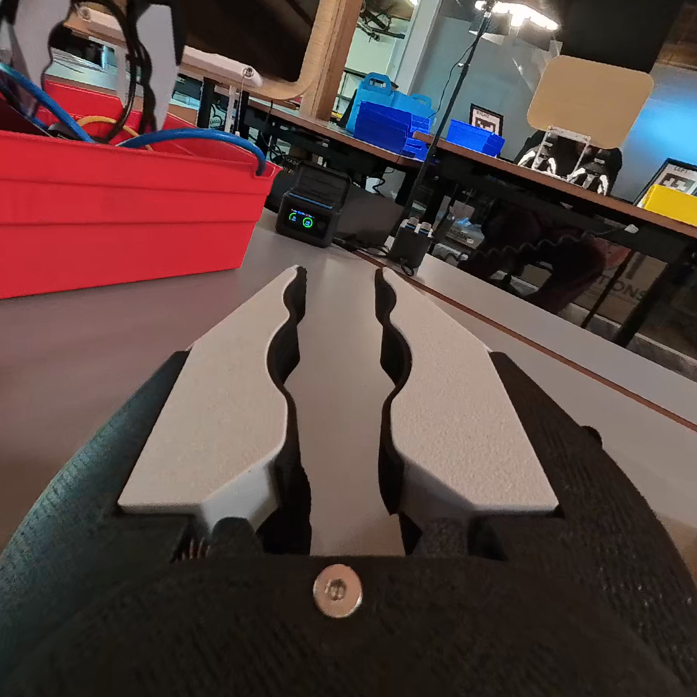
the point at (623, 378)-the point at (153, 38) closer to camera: The point at (153, 38)
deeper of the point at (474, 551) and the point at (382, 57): The point at (382, 57)
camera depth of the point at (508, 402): 8.4 cm
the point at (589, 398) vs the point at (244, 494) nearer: The point at (244, 494)
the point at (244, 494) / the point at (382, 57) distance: 489.0 cm
